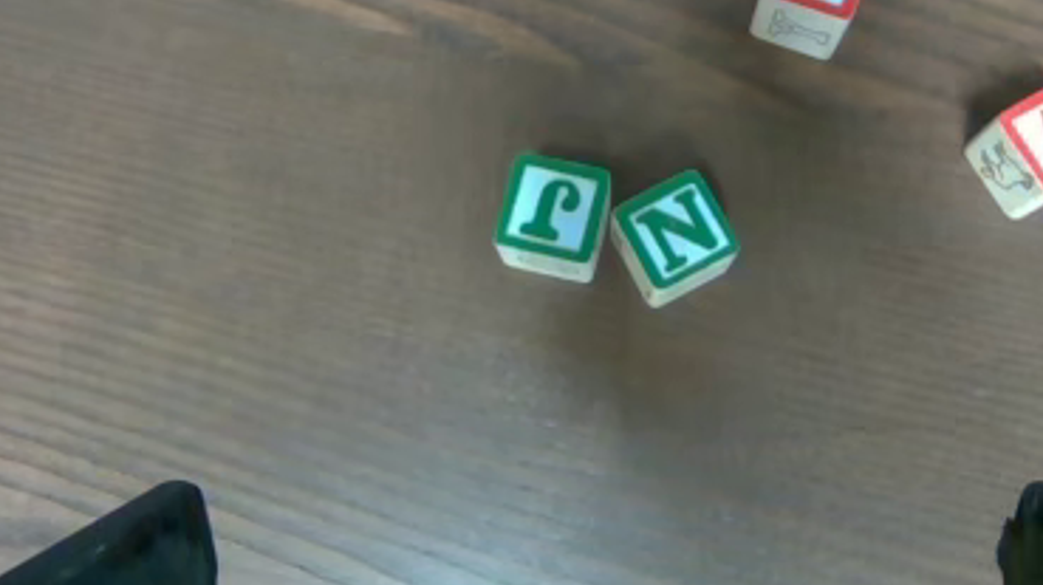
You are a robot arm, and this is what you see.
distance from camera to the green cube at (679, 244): 27.2 cm.
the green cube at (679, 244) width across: 3.2 cm.
